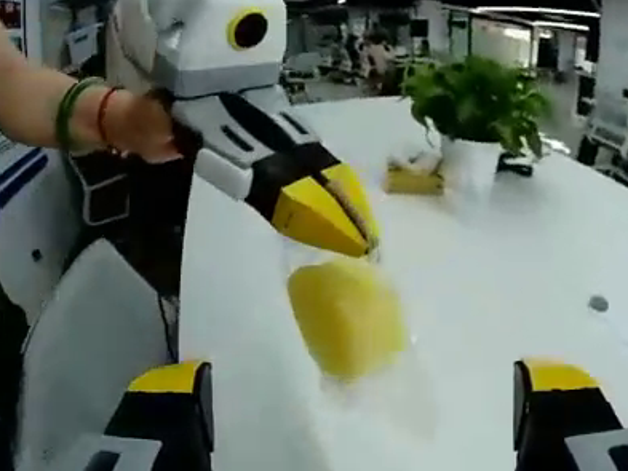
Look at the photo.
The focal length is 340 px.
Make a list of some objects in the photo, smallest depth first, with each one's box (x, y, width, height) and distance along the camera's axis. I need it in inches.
- small black round object: [233, 13, 35, 36], 6.3 in
- green potted plant: [403, 56, 148, 132], 25.8 in
- black object: [497, 152, 37, 25], 35.2 in
- black object: [577, 137, 22, 29], 114.7 in

